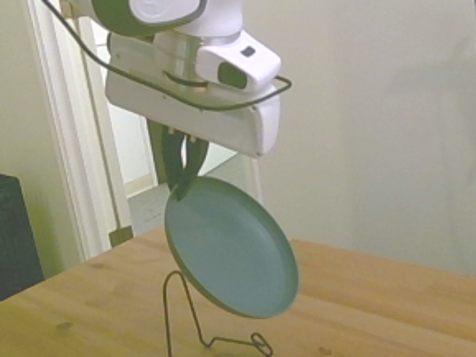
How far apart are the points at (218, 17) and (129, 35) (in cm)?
9.4
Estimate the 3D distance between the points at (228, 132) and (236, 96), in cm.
5.1
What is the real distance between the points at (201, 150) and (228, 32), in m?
0.153
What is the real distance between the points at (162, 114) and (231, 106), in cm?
8.6
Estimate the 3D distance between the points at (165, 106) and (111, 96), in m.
0.070
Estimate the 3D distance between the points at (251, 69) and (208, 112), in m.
0.078
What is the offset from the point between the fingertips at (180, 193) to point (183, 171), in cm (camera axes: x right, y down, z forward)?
0.8, -2.7, -3.1
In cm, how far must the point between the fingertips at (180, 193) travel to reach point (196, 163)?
5.7
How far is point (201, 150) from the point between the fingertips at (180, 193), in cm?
7.5
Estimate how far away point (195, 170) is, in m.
0.741
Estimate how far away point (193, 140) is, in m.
0.714
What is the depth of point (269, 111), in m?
0.657
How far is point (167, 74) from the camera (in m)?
0.671
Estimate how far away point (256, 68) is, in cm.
63.9
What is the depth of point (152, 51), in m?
0.687
